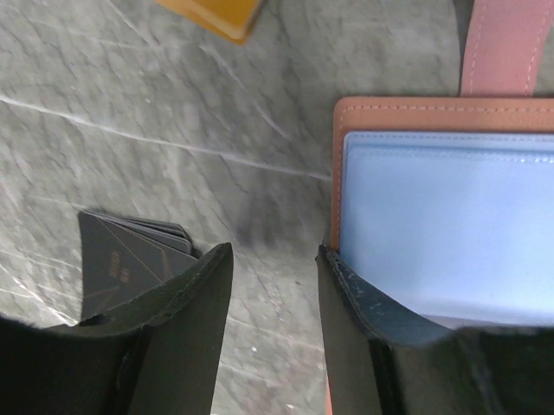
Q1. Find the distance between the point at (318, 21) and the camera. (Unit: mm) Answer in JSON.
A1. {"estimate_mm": 125}

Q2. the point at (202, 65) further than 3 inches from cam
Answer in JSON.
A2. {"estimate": true}

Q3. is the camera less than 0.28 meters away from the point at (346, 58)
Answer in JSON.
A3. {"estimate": true}

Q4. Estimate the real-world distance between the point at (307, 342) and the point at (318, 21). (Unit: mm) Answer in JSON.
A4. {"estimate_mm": 132}

